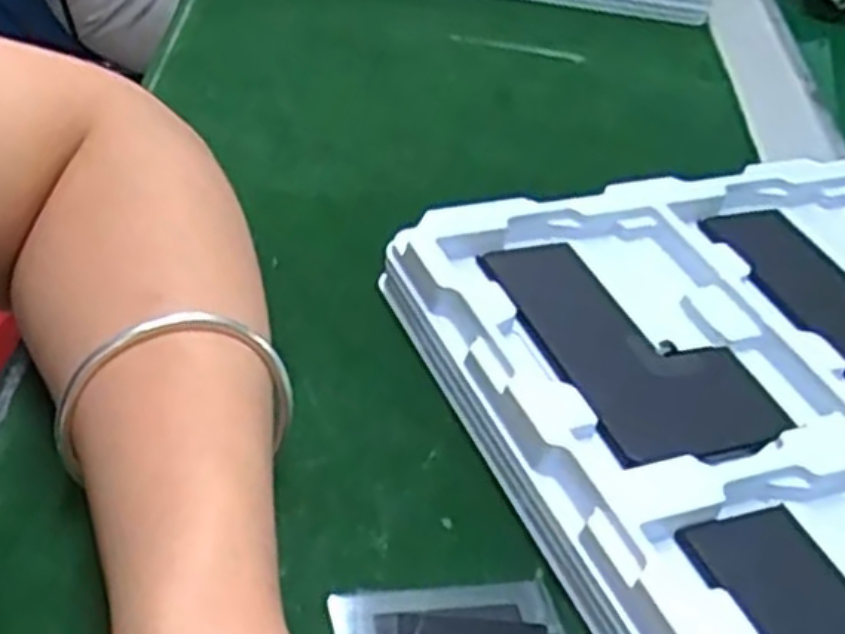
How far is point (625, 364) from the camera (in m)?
0.34
